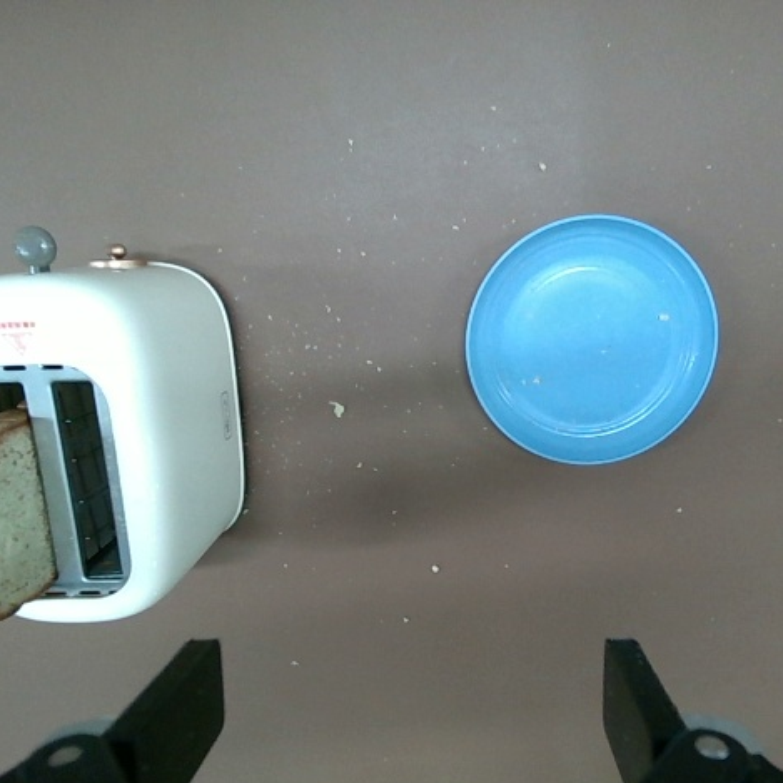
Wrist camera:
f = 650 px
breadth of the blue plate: 20 cm.
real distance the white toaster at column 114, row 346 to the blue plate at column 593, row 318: 34 cm.
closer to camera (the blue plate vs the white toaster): The white toaster.
